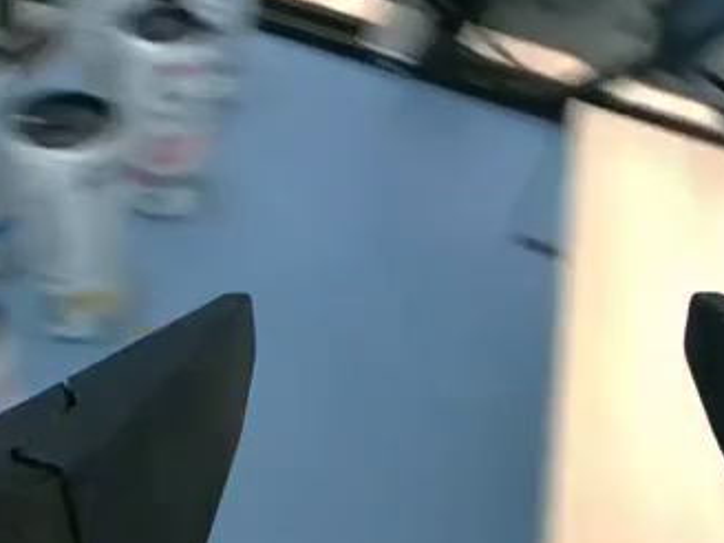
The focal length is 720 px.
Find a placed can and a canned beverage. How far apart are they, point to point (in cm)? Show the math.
Placed can: pixel (166, 40), depth ≈ 48.6 cm
Canned beverage: pixel (62, 129), depth ≈ 39.1 cm
Difference across the image ≈ 7.4 cm
Depth difference = 48.6 − 39.1 = 9.5 cm
Straight-line distance = √(difference across the image² + depth difference²) = √(7.4² + 9.5²) = 12.0 cm
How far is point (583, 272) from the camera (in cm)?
43.6
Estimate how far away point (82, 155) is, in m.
0.383
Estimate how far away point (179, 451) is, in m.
0.080
